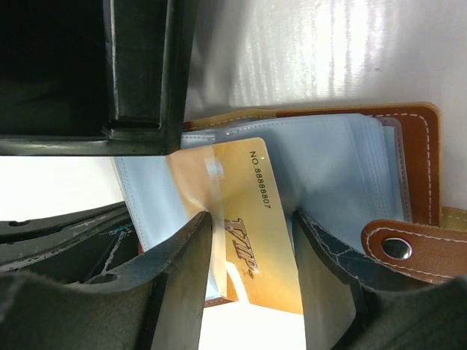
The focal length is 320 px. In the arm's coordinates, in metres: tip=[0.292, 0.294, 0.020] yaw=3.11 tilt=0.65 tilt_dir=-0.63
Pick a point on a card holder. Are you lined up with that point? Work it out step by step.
Card holder: pixel (444, 234)
Going straight down, the gripper lands at: (252, 216)
Error right in the picture ≈ 0.074 m
Error up in the picture ≈ 0.020 m, ignoring height (the point only appears below the landing spot because of the viewpoint)
Picture right, in the arm's axes = (cos(yaw), sin(yaw)) = (cos(3.11), sin(3.11)) = (-1.000, 0.032)
Picture up, in the arm's axes = (-sin(yaw), cos(yaw)) = (-0.032, -1.000)
Move = error right · picture right + error up · picture up = 0.074 · (-1.000, 0.032) + 0.020 · (-0.032, -1.000) = (-0.075, -0.018) m
New position = tip + move = (0.292, 0.294) + (-0.075, -0.018) = (0.217, 0.276) m
Length of the move = √((-0.075)² + (-0.018)²) = 0.077 m
Lined up (within 0.02 m)? 0.077 ≥ 0.02, so no
